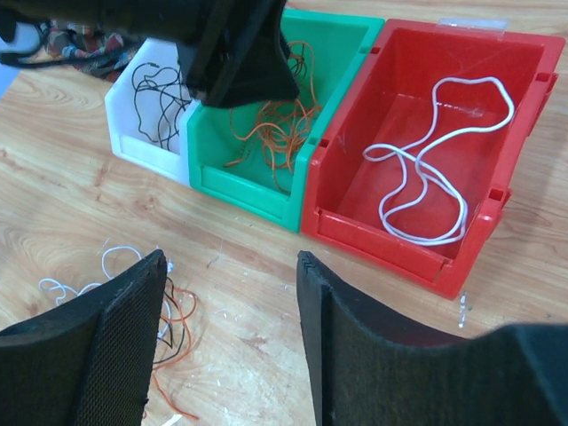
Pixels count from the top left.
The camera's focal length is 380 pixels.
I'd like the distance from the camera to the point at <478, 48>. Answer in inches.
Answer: Roughly 11.4in.
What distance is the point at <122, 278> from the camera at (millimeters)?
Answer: Roughly 107mm.
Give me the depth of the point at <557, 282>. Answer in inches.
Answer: Its depth is about 10.9in.
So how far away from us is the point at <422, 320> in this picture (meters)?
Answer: Approximately 0.290m.
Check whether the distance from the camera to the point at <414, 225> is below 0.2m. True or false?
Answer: False.
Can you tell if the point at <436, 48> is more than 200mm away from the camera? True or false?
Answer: True.
